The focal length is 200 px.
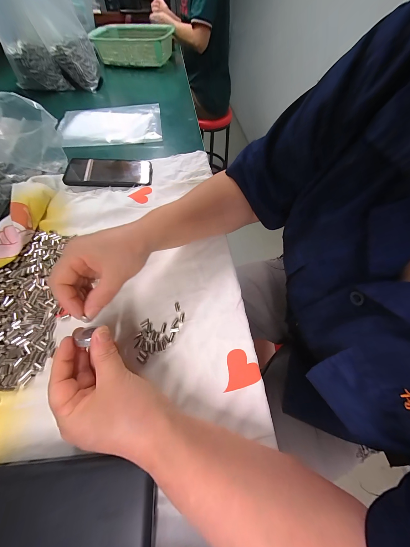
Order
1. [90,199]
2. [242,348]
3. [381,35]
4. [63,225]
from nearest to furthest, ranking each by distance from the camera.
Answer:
1. [381,35]
2. [242,348]
3. [63,225]
4. [90,199]

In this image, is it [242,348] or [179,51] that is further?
[179,51]

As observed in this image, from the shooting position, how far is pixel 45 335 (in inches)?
9.69

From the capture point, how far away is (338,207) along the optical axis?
0.18m

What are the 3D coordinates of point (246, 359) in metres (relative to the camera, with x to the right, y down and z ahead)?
(0.050, 0.105, 0.241)

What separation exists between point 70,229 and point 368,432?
46.0 centimetres

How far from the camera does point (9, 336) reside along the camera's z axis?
241mm

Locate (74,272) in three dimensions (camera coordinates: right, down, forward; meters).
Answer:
(-0.122, -0.001, 0.186)

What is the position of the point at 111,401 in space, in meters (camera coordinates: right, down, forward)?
(-0.076, 0.104, 0.161)

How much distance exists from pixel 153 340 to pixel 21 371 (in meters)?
0.15

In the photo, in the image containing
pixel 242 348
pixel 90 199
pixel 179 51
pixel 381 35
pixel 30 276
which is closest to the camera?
pixel 381 35

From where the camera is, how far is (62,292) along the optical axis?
18.1cm

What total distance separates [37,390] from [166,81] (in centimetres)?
100.5

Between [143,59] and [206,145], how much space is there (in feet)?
2.27

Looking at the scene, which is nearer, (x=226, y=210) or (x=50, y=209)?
(x=226, y=210)

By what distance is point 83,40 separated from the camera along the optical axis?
0.59m

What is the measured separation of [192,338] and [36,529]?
0.19m

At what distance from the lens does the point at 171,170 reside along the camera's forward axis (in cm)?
43.3

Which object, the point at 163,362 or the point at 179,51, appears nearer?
the point at 163,362

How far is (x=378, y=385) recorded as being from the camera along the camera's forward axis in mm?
164

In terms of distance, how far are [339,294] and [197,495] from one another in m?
0.22

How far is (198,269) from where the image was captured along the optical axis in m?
0.31

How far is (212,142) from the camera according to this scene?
134.6 cm
